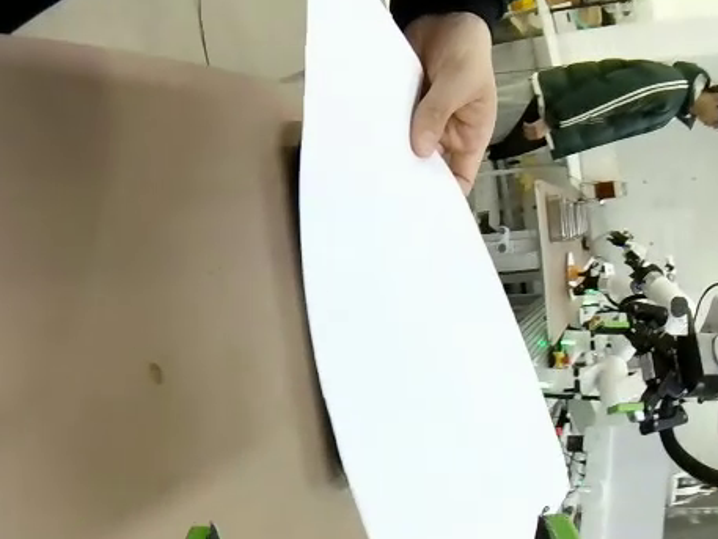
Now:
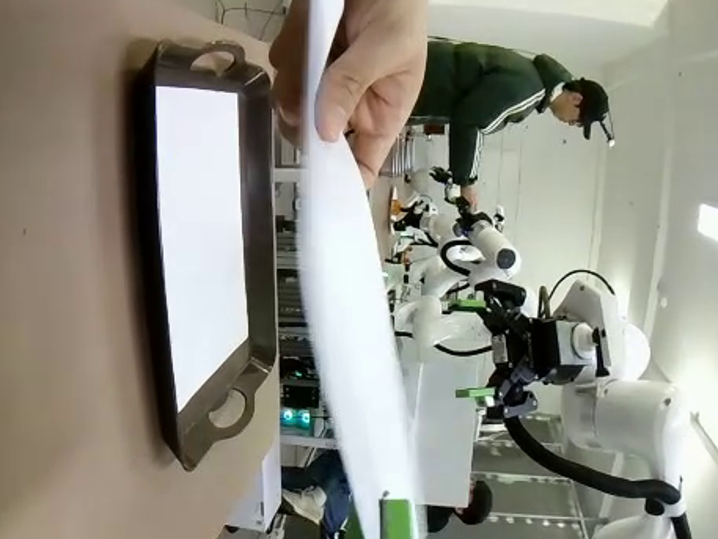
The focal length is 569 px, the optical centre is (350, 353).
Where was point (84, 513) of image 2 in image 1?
[262, 511]
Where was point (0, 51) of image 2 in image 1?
[178, 133]
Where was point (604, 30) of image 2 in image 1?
out of view
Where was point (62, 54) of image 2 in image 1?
[228, 135]
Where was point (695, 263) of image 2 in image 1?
out of view
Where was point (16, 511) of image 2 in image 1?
[200, 495]
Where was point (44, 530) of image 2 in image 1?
[225, 518]
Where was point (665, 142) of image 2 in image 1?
out of view
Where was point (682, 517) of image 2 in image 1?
out of view
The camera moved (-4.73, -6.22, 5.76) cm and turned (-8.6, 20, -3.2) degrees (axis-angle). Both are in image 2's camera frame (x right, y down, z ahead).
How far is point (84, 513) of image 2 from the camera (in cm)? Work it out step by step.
Match in image 1: (262, 511)
Lens distortion: too large to triangulate
Estimated depth ≈ 39.4 cm
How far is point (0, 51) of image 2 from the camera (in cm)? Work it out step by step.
Match in image 1: (178, 133)
Lens distortion: too large to triangulate
Estimated depth ≈ 25.3 cm
